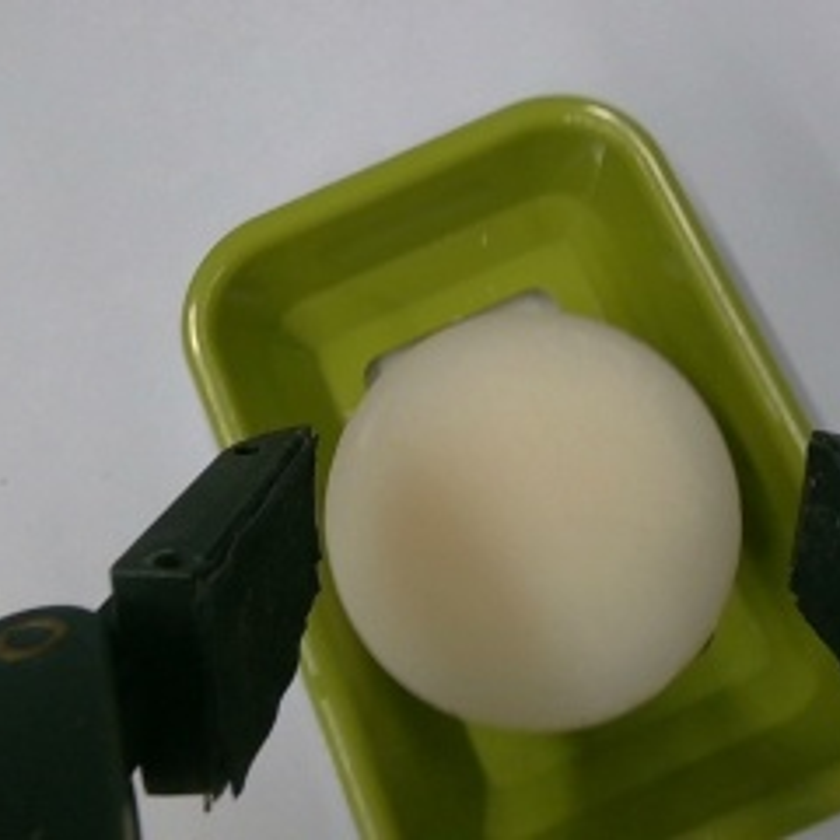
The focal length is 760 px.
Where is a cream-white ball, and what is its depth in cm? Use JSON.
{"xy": [533, 516], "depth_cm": 11.0}
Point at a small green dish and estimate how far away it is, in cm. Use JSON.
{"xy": [267, 299], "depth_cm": 14.5}
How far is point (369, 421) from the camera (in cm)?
12.0
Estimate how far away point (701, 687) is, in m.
0.138
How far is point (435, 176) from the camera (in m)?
0.138
